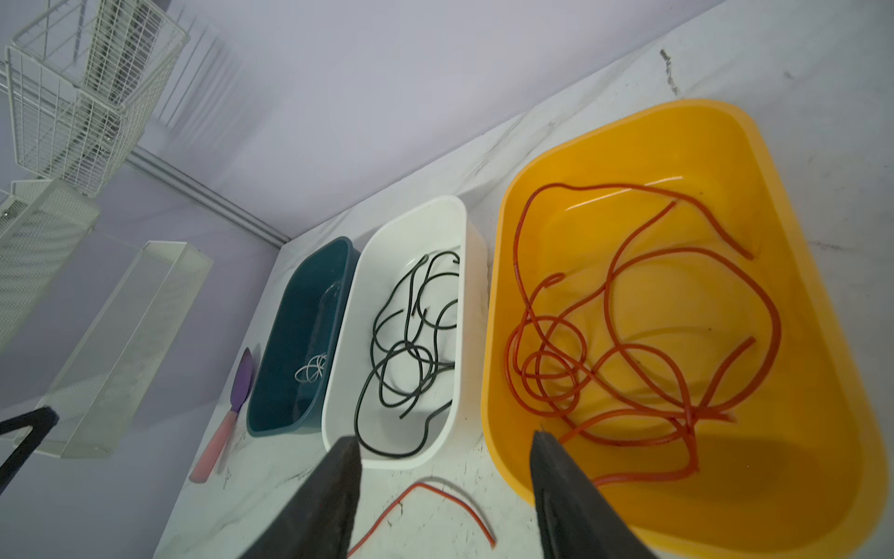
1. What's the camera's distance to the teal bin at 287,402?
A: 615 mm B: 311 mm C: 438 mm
C
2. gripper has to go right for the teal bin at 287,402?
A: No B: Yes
A
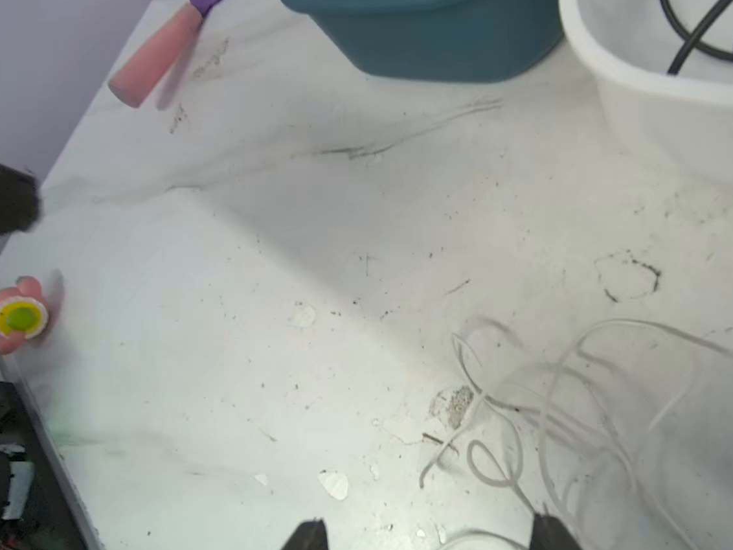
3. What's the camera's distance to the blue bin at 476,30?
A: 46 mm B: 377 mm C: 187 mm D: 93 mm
C
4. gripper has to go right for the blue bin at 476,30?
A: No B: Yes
B
